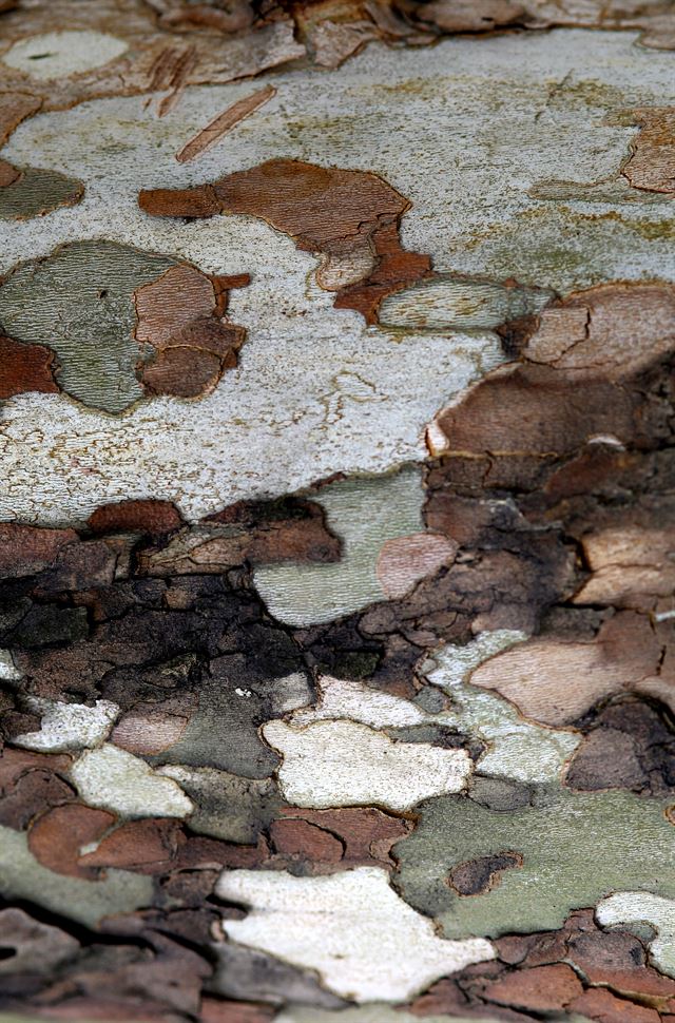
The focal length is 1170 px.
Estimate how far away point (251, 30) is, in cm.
38.1
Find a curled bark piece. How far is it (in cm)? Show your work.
Position in the image: (225, 123)
Opposite edges: (177, 159), (273, 87)
Size in pixels = sqrt((273 - 177)**2 + (159 - 87)**2) = 120 px
True size ~ 3.8 cm
Depth = focal length * true size / size in pixels = 1170 * 3.8 / 120 = 37.0 cm
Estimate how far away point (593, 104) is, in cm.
36.3
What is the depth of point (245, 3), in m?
0.382
